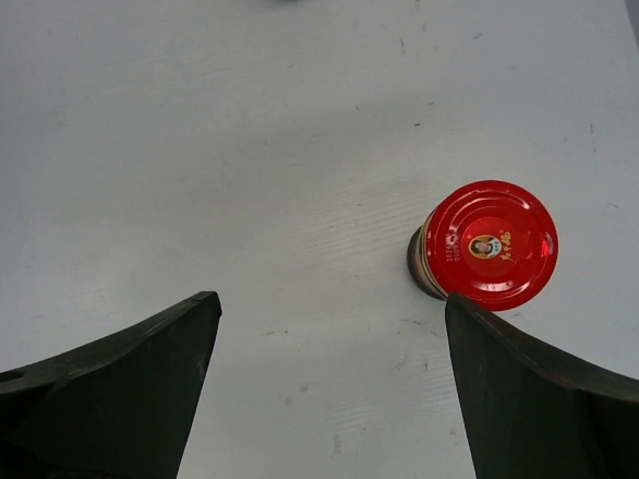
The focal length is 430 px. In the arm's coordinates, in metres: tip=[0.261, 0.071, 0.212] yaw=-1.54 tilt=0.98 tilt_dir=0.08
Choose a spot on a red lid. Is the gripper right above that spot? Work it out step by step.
Red lid: at (491, 234)
Where the gripper would land: (359, 299)
Error right in the image ≈ 0.071 m
Error up in the image ≈ 0.034 m
Image right, in the arm's axes = (cos(yaw), sin(yaw)) = (cos(-1.54), sin(-1.54)) = (0.031, -1.000)
Image up, in the arm's axes = (-sin(yaw), cos(yaw)) = (1.000, 0.031)
Move = error right · image right + error up · image up = 0.071 · (0.031, -1.000) + 0.034 · (1.000, 0.031) = (0.036, -0.070) m
Target = tip + move = (0.261, 0.071) + (0.036, -0.070) = (0.297, 0.001) m
Length of the move = √(0.036² + (-0.070)²) = 0.079 m
Lined up (within 0.02 m)? 0.079 ≥ 0.02, so no
